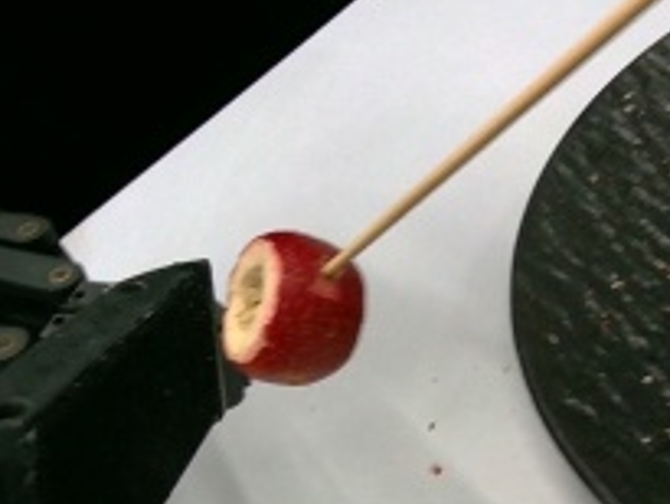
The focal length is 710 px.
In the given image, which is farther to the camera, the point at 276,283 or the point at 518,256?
the point at 518,256

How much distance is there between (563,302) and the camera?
0.175 metres

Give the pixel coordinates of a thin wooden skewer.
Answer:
[570,60]

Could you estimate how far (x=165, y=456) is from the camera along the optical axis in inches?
3.33

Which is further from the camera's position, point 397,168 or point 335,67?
point 335,67

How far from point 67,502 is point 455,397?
0.148 m

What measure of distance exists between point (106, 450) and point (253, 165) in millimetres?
337

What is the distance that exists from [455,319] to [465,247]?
32 mm

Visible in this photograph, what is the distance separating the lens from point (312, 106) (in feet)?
1.359

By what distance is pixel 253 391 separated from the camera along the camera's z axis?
10.55 inches

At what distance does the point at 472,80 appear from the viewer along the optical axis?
32.5cm

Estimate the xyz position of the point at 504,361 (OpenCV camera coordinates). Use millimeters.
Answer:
(49, 32, 200)

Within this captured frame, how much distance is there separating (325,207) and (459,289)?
0.351ft

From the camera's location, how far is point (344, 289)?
15.0 cm

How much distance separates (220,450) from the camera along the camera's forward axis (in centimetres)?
25.5

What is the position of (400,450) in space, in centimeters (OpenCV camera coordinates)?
(1.9, 5.7, 20.4)

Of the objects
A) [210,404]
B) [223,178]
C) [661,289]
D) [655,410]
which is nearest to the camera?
[210,404]

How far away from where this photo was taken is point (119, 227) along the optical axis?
0.456m
